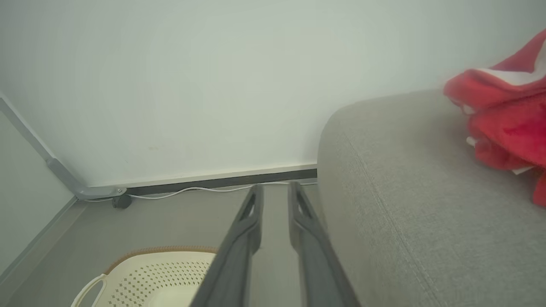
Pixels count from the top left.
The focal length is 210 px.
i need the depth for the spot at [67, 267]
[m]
0.663 metres
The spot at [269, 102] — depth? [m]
0.648 metres
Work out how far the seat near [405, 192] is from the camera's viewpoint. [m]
0.250 metres
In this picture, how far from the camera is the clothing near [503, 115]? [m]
0.186 metres
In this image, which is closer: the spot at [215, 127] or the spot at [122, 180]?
The spot at [215, 127]
